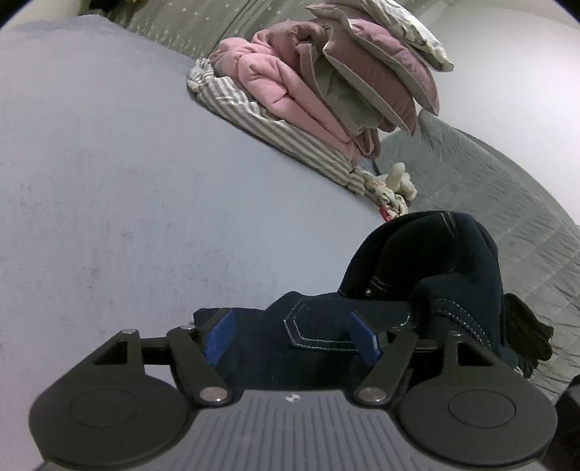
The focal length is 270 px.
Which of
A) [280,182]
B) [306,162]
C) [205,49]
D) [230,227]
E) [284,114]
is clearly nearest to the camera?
[230,227]

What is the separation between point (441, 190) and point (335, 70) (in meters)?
0.849

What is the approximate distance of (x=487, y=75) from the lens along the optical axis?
1253 millimetres

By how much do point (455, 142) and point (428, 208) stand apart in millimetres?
500

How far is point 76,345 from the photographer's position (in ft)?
0.435

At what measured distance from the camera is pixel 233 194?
407mm

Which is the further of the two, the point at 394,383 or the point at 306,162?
the point at 306,162

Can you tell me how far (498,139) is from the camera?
1.129m

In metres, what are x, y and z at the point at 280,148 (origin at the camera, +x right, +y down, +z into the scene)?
(-0.033, -0.290, 0.733)

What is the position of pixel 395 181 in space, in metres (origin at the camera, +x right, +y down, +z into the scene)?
(0.480, -0.319, 1.163)

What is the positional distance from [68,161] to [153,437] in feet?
1.058

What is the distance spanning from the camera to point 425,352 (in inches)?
3.03

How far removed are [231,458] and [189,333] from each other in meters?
0.062

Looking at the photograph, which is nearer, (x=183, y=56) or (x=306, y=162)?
(x=306, y=162)

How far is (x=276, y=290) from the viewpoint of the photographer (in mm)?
318

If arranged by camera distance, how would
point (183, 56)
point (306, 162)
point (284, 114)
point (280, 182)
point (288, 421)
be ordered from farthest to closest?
1. point (183, 56)
2. point (306, 162)
3. point (284, 114)
4. point (280, 182)
5. point (288, 421)

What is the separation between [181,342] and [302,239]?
1.225 ft

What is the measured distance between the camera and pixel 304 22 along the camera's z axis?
594 millimetres

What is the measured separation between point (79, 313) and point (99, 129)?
0.950 feet

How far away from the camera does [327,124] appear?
30.86 inches

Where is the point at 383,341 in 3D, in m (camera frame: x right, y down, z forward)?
(0.033, 0.032, 0.089)

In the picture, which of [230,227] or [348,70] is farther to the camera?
[348,70]

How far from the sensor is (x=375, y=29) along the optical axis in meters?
0.513
